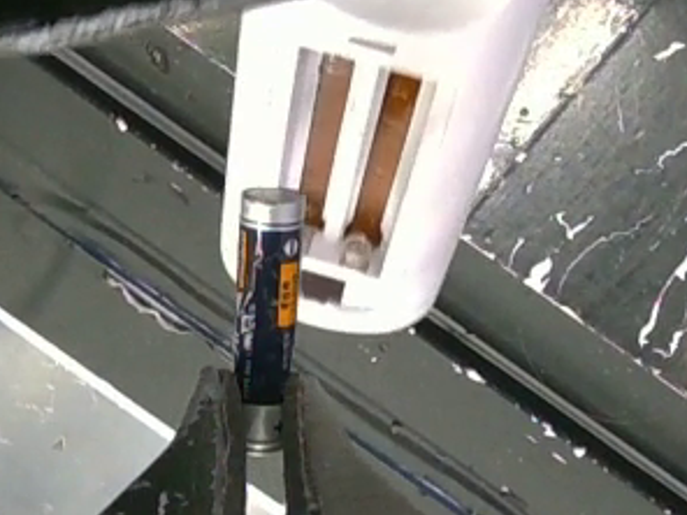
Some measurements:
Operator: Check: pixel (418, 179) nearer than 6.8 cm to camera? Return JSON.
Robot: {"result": false}
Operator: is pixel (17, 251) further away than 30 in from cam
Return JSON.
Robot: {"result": false}
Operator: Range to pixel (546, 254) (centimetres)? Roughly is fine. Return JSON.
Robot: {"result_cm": 32}
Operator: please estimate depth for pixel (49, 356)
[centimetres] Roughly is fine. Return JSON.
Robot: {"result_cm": 41}
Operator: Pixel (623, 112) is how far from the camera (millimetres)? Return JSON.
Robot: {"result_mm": 286}
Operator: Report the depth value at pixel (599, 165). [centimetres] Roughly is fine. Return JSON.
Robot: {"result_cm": 30}
